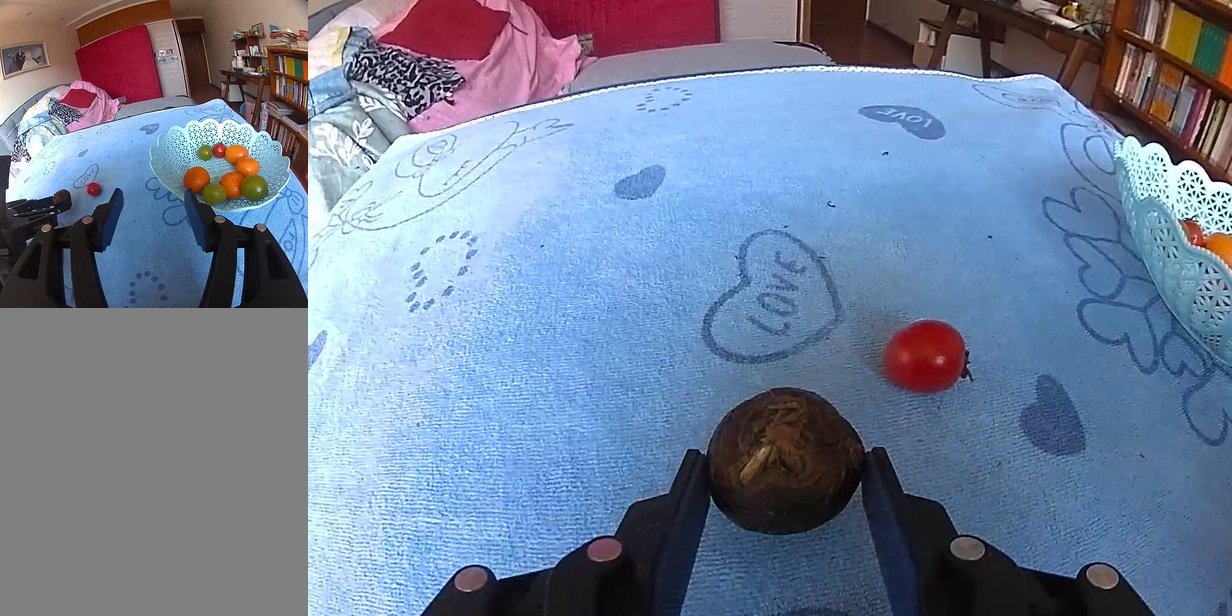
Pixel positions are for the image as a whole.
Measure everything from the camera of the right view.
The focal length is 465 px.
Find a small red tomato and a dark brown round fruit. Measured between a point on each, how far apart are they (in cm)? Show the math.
Small red tomato: pixel (925, 355), depth ≈ 15.4 cm
Dark brown round fruit: pixel (785, 460), depth ≈ 10.7 cm
Offset across the image ≈ 5.3 cm
Depth offset = 15.4 - 10.7 = 4.7 cm
Total distance = sqrt(offset across the image^2 + depth offset^2) = sqrt(5.3^2 + 4.7^2) = 7.1 cm
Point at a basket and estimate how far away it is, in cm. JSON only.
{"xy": [1168, 252], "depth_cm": 15.9}
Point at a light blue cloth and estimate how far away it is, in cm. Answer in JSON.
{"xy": [565, 313], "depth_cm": 18.7}
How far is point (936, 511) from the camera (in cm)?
9.0
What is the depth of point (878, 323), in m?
0.190
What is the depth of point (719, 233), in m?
0.226
